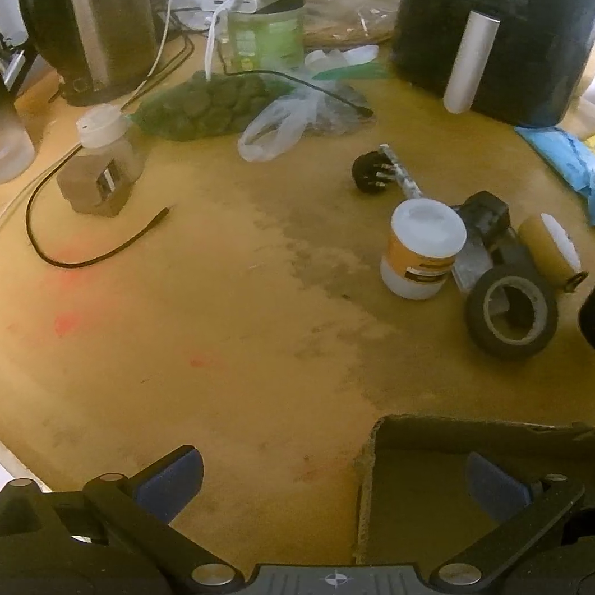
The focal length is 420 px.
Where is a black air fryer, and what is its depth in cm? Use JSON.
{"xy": [505, 51], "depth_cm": 35.6}
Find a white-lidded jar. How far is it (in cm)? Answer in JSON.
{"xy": [427, 238], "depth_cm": 27.2}
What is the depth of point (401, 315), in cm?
31.4
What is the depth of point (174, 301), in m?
0.304
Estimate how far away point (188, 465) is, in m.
0.124
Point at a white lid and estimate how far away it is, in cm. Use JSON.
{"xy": [100, 127], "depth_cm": 28.5}
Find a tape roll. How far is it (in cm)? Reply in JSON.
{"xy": [511, 304], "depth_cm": 30.9}
